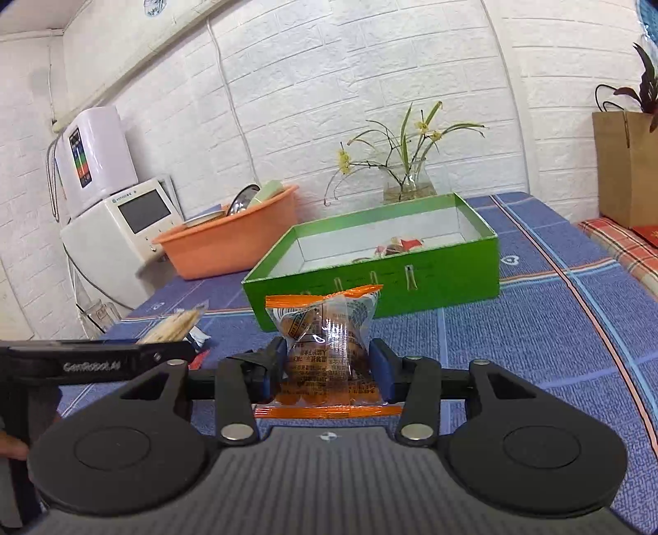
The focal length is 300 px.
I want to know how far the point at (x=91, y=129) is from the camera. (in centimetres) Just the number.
59.4
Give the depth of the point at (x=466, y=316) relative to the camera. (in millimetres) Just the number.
279
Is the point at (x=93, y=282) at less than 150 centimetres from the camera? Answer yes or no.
Yes
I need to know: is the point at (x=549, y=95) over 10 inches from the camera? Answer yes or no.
Yes
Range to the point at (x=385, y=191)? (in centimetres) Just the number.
58.5
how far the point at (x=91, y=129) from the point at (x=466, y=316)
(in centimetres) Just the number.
96.1
